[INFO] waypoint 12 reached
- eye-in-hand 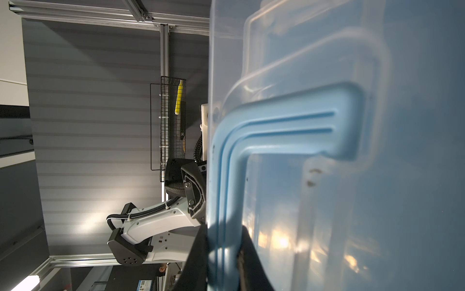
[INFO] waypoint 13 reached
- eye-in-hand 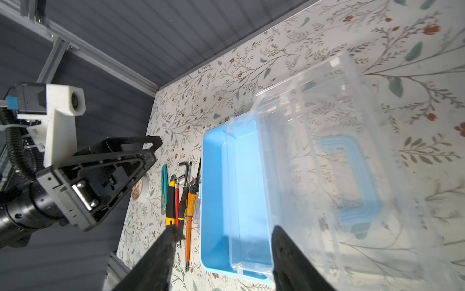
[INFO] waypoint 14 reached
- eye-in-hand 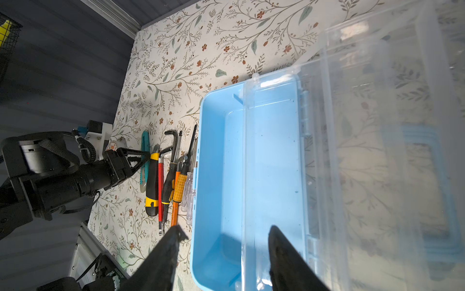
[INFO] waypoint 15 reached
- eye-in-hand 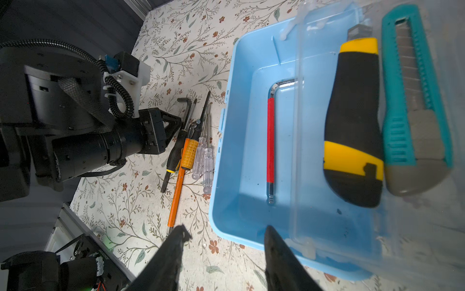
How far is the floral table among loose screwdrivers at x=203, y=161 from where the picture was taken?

That's 11.7 in.

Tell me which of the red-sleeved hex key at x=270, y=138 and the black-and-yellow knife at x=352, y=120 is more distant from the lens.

The red-sleeved hex key is further away.

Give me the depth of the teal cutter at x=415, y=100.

It's about 4.9 in away.

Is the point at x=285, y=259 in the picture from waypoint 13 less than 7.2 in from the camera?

Yes.

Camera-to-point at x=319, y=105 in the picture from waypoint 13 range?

That's 12.5 in.

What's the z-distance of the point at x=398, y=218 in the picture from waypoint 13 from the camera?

Approximately 8.5 in.

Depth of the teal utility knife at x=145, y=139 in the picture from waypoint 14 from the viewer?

18.1 in.

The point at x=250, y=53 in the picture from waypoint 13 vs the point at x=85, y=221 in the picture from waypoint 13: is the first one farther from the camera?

Yes.

